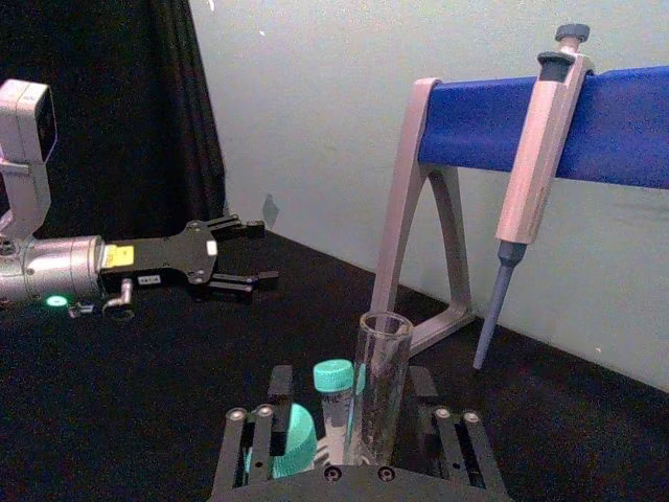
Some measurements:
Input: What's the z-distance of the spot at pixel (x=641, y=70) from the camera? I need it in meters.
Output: 0.241 m from the camera.
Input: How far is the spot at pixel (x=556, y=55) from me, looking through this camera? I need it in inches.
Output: I'd say 9.4 in.
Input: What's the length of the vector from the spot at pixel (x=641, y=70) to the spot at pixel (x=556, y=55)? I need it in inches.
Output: My estimate is 2.1 in.
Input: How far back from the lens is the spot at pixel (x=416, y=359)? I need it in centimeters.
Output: 43.0 cm.
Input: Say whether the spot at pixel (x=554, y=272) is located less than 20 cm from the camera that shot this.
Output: no
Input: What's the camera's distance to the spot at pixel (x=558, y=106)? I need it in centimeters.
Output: I'd estimate 24.9 cm.
